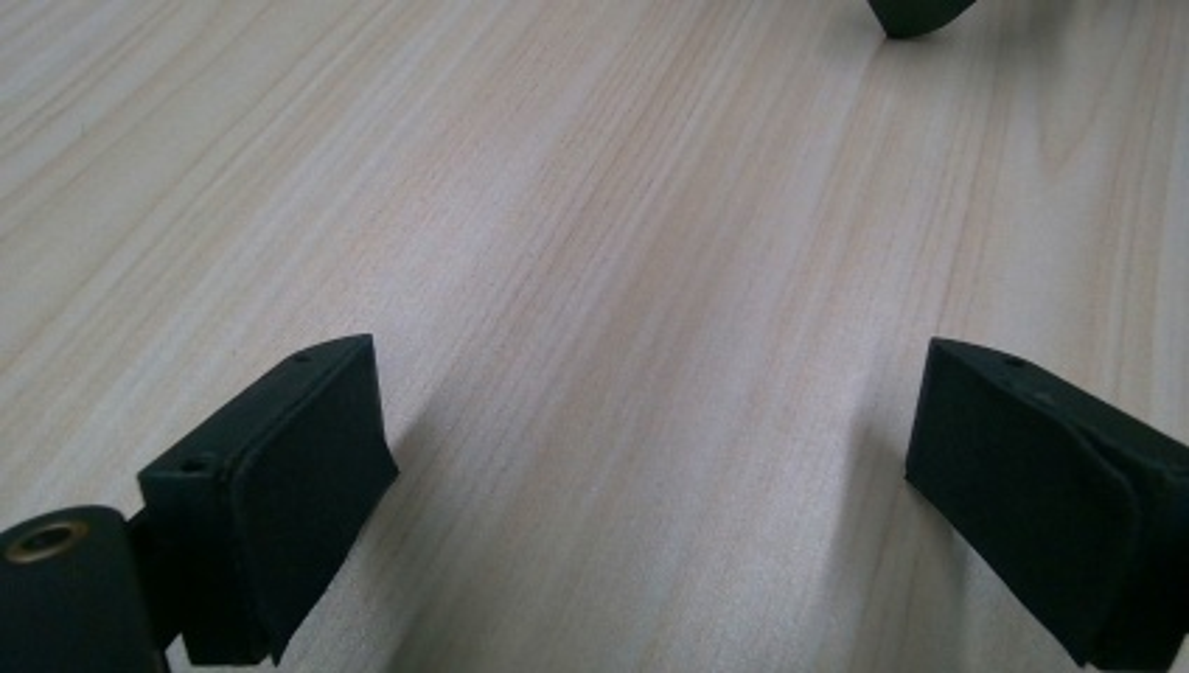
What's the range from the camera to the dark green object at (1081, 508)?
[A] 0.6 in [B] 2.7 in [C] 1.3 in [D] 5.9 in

B

